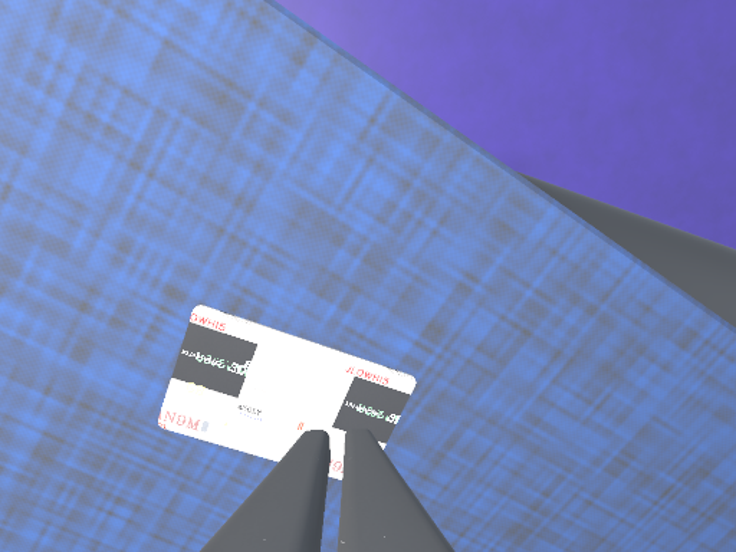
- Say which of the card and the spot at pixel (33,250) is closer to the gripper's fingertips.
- The card.
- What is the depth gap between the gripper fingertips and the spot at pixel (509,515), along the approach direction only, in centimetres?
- About 5.8 centimeters.
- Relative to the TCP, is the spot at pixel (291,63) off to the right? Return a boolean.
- False
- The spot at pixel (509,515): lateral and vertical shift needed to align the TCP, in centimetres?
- 6.9 centimeters to the right / 7.8 centimeters down.
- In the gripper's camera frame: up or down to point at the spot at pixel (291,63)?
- Up.
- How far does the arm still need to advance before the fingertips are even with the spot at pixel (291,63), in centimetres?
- About 4.9 centimeters.
